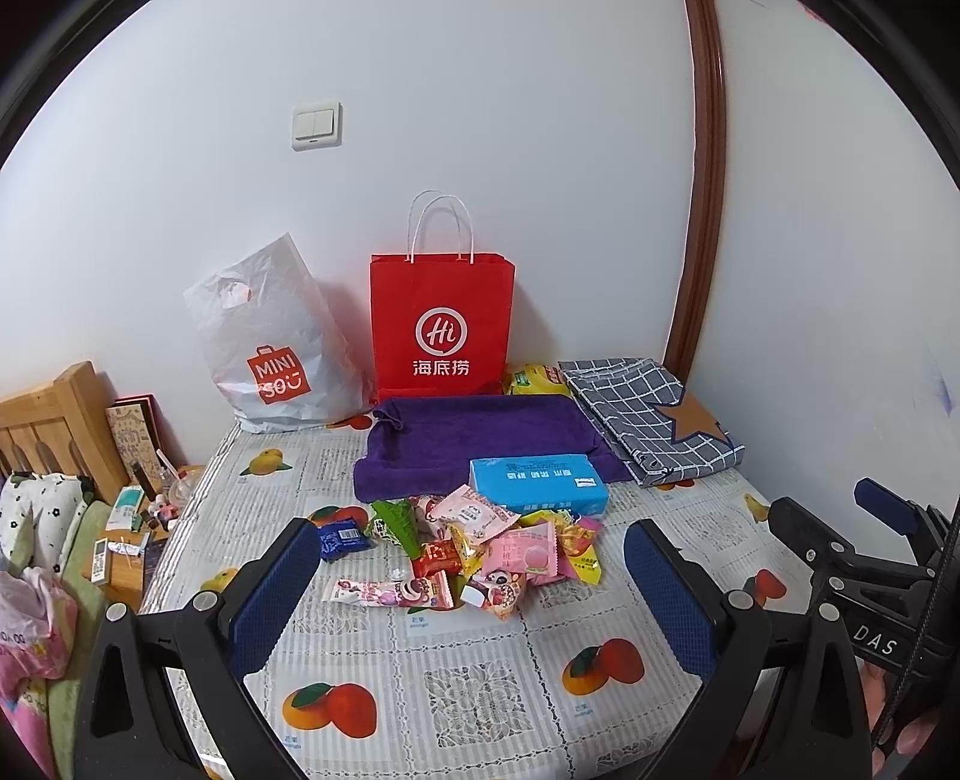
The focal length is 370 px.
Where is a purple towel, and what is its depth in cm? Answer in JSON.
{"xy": [473, 437], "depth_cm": 59.2}
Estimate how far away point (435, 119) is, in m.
0.475
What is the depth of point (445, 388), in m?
0.641
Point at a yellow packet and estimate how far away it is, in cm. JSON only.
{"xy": [533, 379], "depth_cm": 70.0}
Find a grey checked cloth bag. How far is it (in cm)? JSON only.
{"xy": [650, 416], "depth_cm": 63.1}
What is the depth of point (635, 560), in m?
0.101
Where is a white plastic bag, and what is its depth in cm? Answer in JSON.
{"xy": [273, 354], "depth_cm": 50.5}
